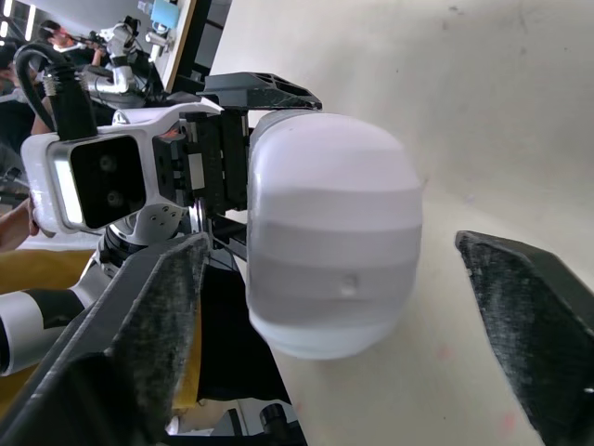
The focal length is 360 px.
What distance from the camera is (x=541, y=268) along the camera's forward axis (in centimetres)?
7.0

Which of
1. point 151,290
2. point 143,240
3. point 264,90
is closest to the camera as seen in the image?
point 151,290

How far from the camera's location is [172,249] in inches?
3.16

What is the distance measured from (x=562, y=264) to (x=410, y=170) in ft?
0.12

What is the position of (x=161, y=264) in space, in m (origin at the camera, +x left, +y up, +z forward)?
(0.027, -0.008, 0.072)

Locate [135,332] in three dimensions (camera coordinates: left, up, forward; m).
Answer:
(0.028, -0.018, 0.061)

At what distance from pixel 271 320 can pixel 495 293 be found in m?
0.05

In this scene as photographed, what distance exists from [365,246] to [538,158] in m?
0.10

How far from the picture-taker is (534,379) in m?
0.07

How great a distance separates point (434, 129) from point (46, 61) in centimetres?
18.5

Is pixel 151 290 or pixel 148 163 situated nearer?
pixel 151 290

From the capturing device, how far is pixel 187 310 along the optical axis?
0.08 m

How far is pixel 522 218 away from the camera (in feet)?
0.46

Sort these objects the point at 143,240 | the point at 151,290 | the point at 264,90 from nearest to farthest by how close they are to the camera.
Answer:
the point at 151,290 → the point at 264,90 → the point at 143,240

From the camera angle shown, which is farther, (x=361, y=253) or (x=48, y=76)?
(x=48, y=76)

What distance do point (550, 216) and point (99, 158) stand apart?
0.608 feet

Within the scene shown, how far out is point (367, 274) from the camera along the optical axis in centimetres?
8.2

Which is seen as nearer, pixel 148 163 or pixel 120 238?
pixel 148 163

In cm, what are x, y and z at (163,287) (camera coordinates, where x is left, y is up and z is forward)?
(2.7, -1.3, 7.2)

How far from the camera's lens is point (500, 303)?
3.18 inches

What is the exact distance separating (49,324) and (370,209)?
340 millimetres

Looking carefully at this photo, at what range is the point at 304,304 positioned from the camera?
84mm

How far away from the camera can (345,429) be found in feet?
0.64
